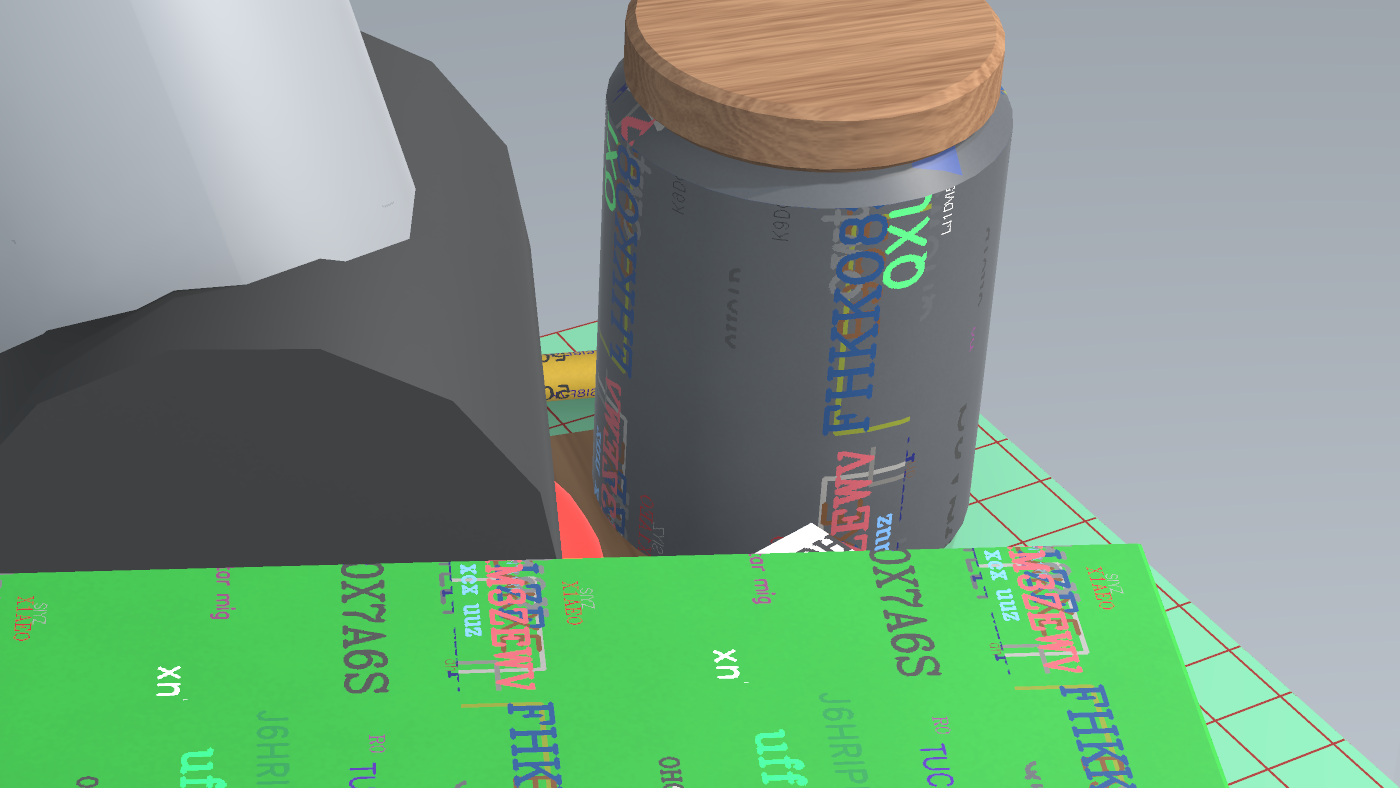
Operator: Estimate the camera's range to the jar @ column 797, row 270. [cm] Round it.
Robot: 66 cm
Operator: Camera-wise, the spot at column 705, row 380 or the spot at column 688, row 630, which is closer?
Robot: the spot at column 688, row 630
Operator: Please estimate how far the jar @ column 797, row 270 lies from the spot at column 431, row 723. [cm] Round it.
Robot: 30 cm
Operator: nearer the camera? the spot at column 859, row 22 or the spot at column 401, row 52
Robot: the spot at column 401, row 52
Operator: Distance of the spot at column 987, row 92 from camera < 30 cm? True or false?
Robot: false
